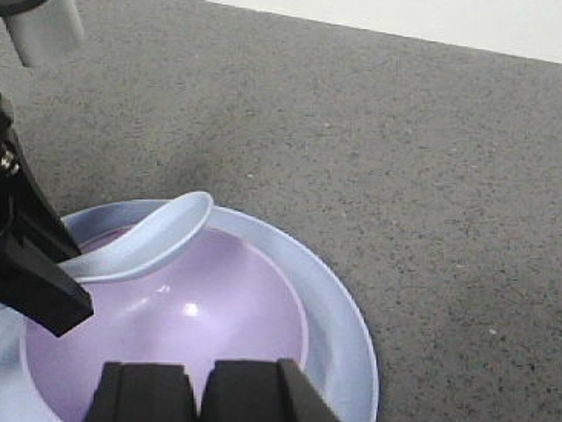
[request] How far would I have to move to get from the point at column 3, row 211 to the point at column 513, row 39 in a straight line? Use cm. A rough figure will do.
[reply] 47cm
[request] Camera distance of the point at column 513, row 39? Use cm. A rough figure will do.
[reply] It's 64cm away.
[request] In this image, which is closer: the point at column 421, row 300 or the point at column 60, row 26?
[reply] The point at column 60, row 26 is closer to the camera.
[request] Report the depth value at the point at column 51, row 217. Use cm. A rough figure will do.
[reply] Close to 32cm.
[request] Straight-line distance, the point at column 421, row 300 to the point at column 466, row 152? Use cm. A rough figure will do.
[reply] Approximately 15cm.
